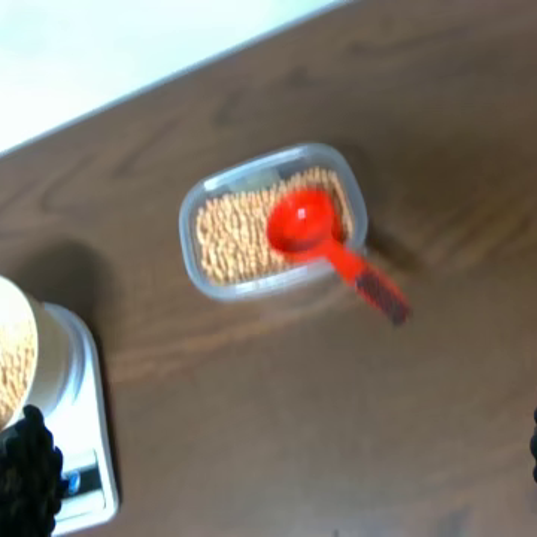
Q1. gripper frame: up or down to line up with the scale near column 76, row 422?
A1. Down.

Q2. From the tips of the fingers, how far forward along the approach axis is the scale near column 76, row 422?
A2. Approx. 27.6 cm.

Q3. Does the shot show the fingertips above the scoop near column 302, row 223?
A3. No.

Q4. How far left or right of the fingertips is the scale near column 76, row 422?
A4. Left 19.1 cm.

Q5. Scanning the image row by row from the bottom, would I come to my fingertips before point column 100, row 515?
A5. No.

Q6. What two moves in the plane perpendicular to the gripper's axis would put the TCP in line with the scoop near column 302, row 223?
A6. Right 1.8 cm; down 7.2 cm.

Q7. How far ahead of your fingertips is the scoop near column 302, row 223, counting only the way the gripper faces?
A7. Approx. 33.2 cm.

